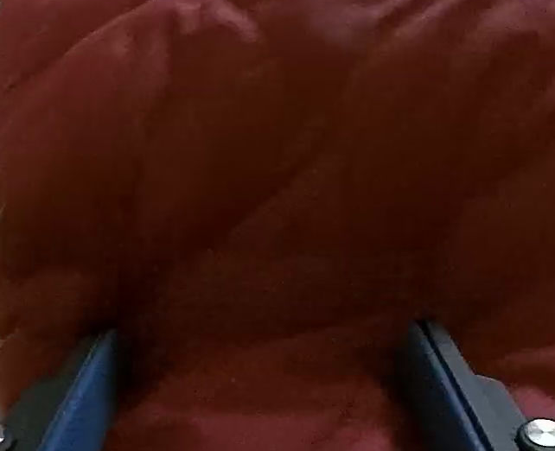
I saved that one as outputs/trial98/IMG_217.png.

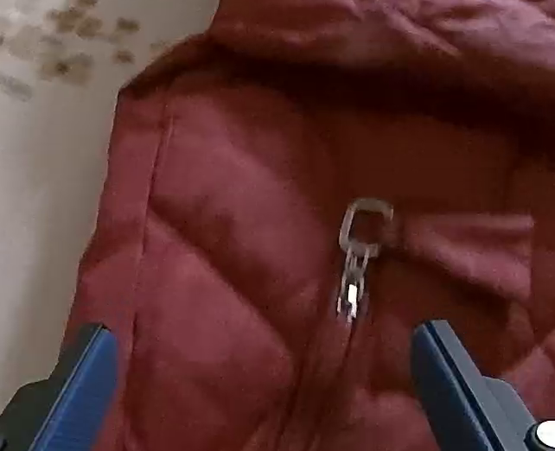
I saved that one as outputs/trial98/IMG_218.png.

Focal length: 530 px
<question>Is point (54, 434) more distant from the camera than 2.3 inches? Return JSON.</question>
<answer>{"value": true}</answer>
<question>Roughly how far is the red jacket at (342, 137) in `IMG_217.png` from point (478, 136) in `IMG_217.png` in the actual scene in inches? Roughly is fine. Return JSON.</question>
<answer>{"value_in": 1}</answer>
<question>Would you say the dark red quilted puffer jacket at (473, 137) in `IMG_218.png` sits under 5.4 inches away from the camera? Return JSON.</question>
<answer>{"value": false}</answer>
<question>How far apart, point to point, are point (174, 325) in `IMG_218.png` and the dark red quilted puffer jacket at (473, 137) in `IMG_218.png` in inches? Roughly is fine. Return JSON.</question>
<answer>{"value_in": 6}</answer>
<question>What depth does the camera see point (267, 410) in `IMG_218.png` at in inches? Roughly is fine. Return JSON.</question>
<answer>{"value_in": 6}</answer>
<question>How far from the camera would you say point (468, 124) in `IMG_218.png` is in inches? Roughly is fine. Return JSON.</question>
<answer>{"value_in": 8}</answer>
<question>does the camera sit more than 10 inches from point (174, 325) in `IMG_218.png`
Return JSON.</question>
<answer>{"value": false}</answer>
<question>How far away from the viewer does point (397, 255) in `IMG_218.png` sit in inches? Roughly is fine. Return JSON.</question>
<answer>{"value_in": 7}</answer>
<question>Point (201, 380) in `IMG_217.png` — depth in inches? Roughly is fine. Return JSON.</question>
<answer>{"value_in": 4}</answer>
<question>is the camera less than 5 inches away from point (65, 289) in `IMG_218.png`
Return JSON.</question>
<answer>{"value": false}</answer>
